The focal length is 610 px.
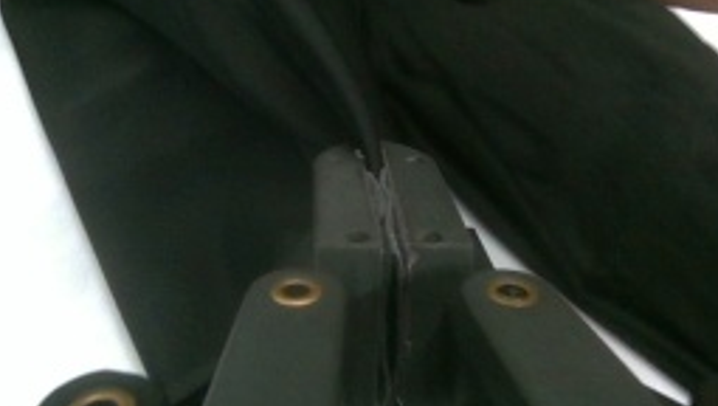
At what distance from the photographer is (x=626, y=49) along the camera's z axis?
30.3cm

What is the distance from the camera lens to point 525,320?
0.228ft

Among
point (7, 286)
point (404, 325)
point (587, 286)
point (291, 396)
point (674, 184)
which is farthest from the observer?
point (674, 184)

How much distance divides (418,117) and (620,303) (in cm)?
9.7

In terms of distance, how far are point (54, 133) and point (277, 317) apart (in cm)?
12.4

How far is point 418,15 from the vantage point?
0.848ft

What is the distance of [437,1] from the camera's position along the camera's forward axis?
0.877 ft

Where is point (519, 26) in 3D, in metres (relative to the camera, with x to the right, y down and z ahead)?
(0.073, -0.082, 0.283)

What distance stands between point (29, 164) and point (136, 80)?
0.126 ft

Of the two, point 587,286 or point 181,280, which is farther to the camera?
point 587,286

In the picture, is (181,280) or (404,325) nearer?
(404,325)

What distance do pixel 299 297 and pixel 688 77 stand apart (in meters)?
0.296

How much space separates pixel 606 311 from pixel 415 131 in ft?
0.298

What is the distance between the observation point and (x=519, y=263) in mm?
219

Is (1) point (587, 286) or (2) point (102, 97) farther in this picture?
(1) point (587, 286)

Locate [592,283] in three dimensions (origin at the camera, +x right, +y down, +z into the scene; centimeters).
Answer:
(8.2, 2.8, 22.6)

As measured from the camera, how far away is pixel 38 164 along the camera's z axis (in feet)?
0.521

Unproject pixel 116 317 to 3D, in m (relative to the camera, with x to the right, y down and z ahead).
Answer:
(-0.059, 0.028, 0.146)

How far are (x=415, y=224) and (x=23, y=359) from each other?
10.4 centimetres

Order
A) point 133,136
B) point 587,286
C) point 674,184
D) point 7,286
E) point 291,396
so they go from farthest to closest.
point 674,184, point 587,286, point 133,136, point 7,286, point 291,396

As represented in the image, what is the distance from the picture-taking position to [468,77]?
0.253 metres

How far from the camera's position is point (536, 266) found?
0.720 feet

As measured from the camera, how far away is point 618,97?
28.6 cm
